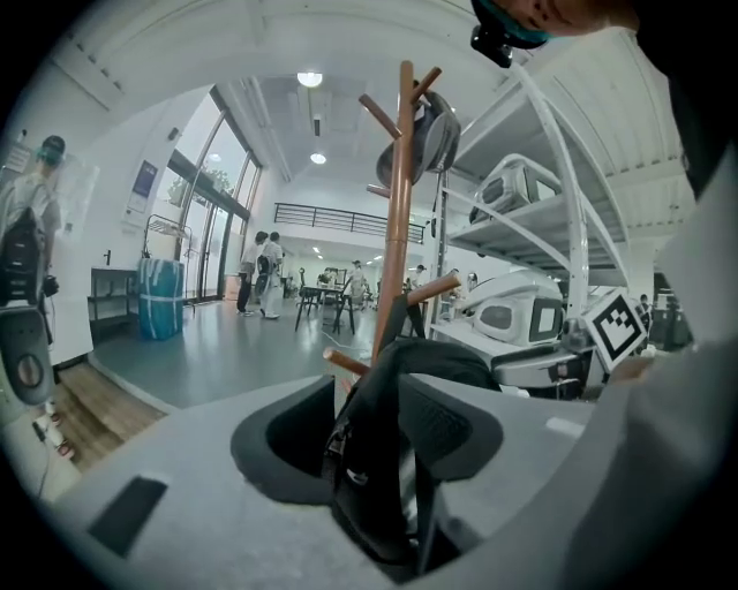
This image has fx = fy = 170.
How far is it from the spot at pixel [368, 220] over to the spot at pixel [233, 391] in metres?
5.96

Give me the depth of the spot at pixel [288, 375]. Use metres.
1.49

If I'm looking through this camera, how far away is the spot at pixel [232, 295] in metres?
3.85

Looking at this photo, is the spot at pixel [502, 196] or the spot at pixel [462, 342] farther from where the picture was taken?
spot at pixel [462, 342]

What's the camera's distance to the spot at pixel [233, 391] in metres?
1.08

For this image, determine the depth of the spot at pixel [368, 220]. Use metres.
5.91

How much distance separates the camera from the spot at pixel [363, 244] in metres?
5.97

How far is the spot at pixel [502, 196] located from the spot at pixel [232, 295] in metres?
5.26

